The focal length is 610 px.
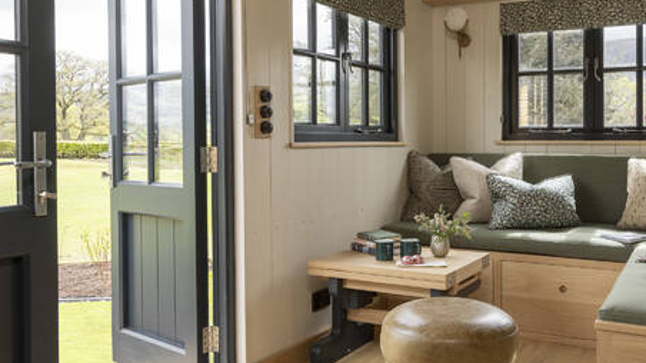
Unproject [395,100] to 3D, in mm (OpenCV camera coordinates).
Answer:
(484, -539, 4024)

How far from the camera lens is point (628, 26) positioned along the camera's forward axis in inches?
146

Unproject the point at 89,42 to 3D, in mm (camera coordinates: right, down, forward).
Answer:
(-1829, -1109, 5030)

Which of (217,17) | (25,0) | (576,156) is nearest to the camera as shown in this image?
(25,0)

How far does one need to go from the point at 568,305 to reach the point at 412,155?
1.39m

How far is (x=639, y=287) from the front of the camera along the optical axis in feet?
6.80

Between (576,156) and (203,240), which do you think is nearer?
(203,240)

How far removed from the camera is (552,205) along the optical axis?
3435 millimetres

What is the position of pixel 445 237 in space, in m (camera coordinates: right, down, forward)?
(0.61, 0.28, 2.99)

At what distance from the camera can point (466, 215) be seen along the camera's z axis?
3152 mm

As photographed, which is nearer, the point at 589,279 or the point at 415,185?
the point at 589,279

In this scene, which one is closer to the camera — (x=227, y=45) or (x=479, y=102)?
(x=227, y=45)

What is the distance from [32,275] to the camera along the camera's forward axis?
204cm

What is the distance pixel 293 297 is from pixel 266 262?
0.97 feet

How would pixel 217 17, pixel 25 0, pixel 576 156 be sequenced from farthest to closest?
1. pixel 576 156
2. pixel 217 17
3. pixel 25 0

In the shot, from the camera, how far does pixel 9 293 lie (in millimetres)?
2021

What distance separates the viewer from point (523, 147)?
13.4ft

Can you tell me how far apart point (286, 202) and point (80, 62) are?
3.23 m

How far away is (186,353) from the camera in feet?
9.04

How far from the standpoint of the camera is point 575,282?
3.09 meters

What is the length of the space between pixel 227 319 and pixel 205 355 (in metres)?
0.17

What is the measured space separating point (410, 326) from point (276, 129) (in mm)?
1192

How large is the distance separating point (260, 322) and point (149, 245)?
0.63m
